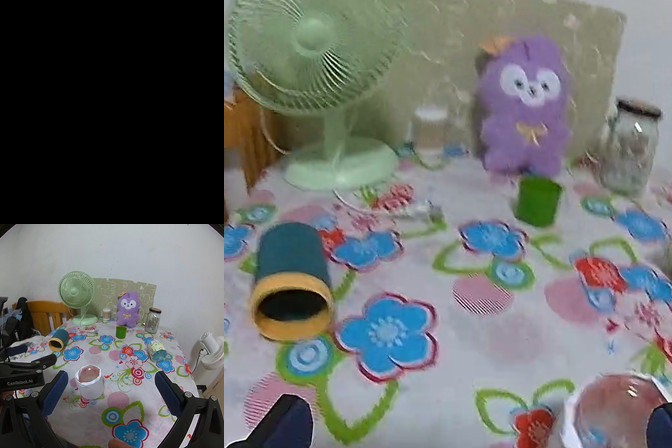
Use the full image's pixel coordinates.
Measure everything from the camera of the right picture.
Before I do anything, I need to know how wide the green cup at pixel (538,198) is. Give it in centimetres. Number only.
4.9
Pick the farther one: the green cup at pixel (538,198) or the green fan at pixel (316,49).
green cup
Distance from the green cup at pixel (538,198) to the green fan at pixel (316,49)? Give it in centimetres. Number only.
30.0
